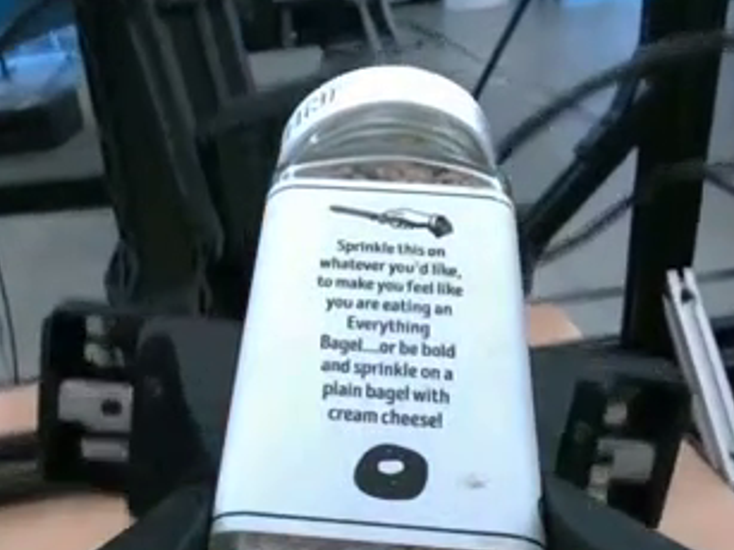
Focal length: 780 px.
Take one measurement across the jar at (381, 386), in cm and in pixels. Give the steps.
Real size ≈ 4.0 cm
Edge pixels: (238, 373), (531, 401)
Size in pixels = √((531 - 238)² + (401 - 373)²) = 294 px
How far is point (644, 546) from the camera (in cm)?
8.2
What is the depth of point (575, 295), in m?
2.426
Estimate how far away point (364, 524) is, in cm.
9.3
